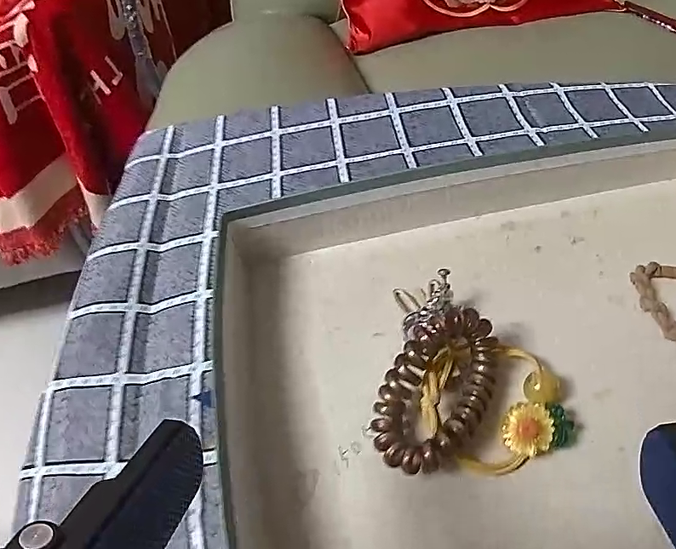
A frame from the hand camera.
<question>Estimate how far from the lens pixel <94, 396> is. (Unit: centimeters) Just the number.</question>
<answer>22</answer>
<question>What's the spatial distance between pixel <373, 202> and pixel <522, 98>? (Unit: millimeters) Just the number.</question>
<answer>163</answer>
